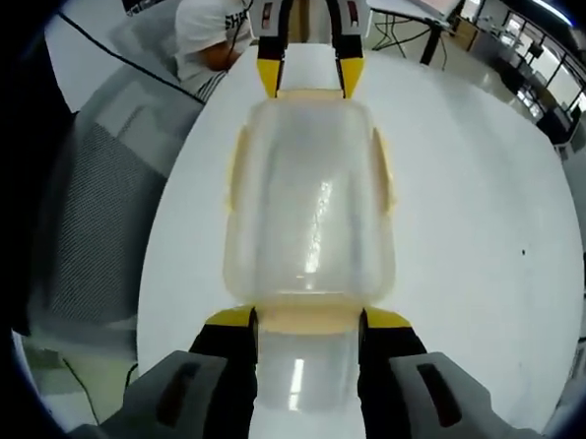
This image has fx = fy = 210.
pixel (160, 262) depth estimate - 9in
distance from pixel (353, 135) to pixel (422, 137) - 6in
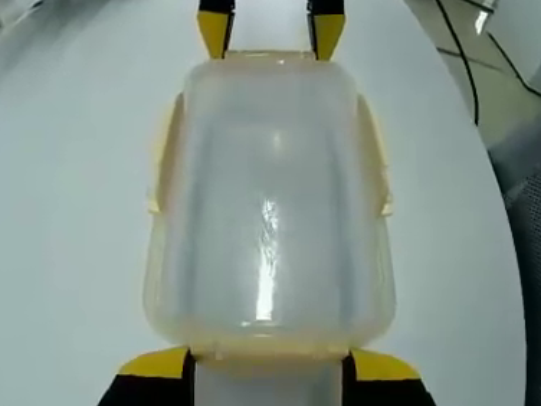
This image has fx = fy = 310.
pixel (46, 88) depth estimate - 11in
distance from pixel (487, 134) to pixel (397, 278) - 71in
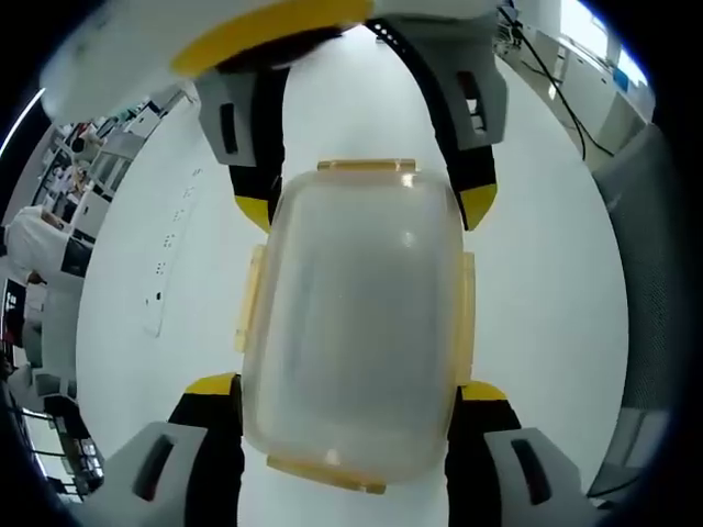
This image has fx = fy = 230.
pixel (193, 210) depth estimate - 11in
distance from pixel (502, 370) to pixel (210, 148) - 20in
